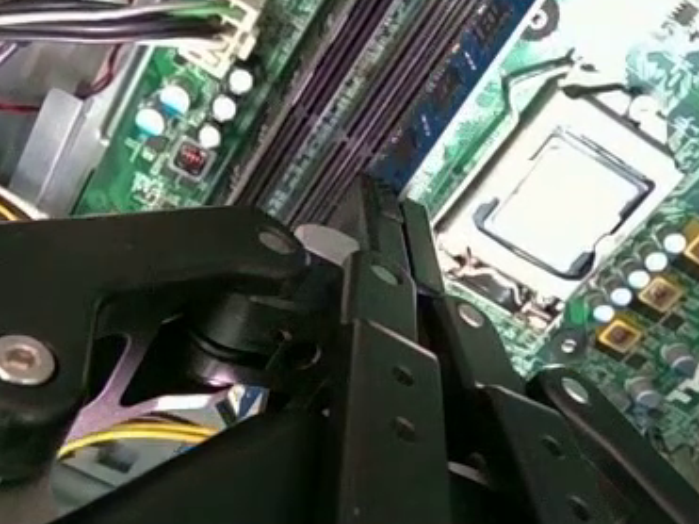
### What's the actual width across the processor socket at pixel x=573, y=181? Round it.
6 cm

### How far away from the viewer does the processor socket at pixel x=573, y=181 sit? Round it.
21 cm

